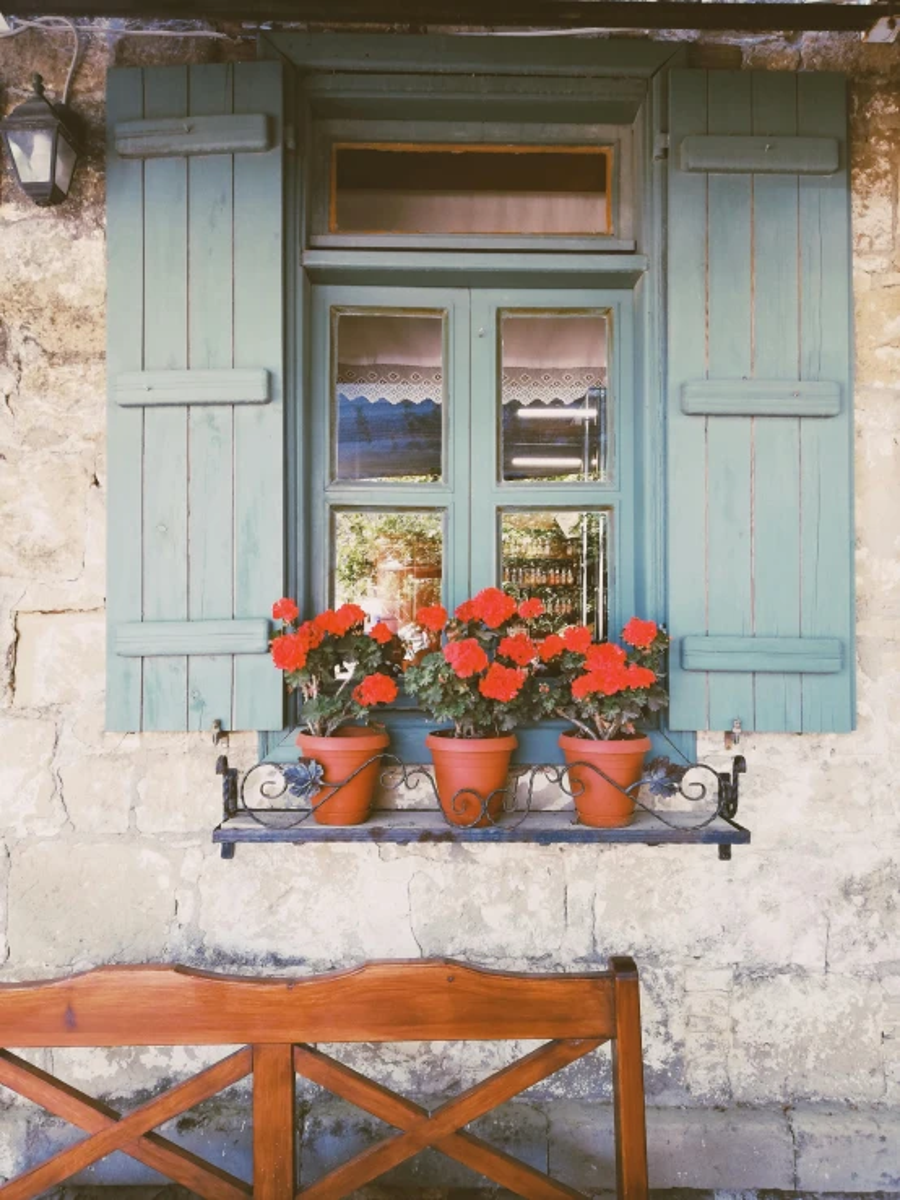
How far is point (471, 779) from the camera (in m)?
1.984
